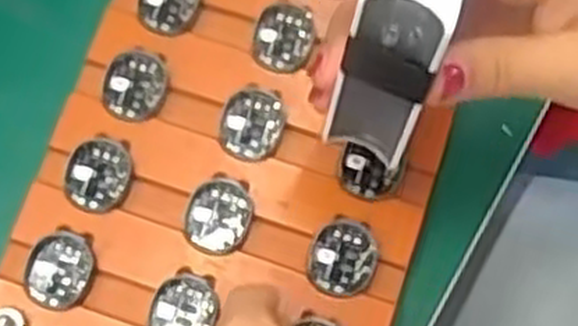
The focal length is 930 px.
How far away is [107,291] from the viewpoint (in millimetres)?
354

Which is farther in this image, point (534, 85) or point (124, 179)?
point (124, 179)

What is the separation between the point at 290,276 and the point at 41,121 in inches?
4.95

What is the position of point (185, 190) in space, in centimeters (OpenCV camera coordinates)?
(-4.1, 1.1, 36.6)

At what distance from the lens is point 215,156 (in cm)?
37.0

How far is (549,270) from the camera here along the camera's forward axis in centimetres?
48.5

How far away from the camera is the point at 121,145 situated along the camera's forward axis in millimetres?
368

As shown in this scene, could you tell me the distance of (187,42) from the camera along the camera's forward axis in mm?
385

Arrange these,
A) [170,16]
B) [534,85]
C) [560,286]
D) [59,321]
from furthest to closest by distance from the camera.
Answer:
1. [560,286]
2. [170,16]
3. [59,321]
4. [534,85]

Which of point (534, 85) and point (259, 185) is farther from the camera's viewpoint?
point (259, 185)

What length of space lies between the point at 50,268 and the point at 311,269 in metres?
0.100

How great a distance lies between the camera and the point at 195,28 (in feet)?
1.267

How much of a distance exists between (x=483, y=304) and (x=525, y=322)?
0.073 ft

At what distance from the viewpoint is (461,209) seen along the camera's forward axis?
0.378 meters

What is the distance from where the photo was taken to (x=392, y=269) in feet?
1.195

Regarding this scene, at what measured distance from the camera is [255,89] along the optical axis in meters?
0.377

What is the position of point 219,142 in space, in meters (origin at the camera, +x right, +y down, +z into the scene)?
(-0.028, -0.008, 0.372)

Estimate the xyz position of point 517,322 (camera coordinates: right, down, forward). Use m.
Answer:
(0.116, 0.081, 0.483)

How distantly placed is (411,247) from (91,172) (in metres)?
0.129

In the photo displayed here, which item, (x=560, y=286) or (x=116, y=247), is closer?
(x=116, y=247)

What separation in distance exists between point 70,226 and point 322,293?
101 millimetres

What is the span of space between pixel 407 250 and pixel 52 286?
13.8cm

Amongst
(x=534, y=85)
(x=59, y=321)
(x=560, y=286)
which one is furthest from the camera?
(x=560, y=286)
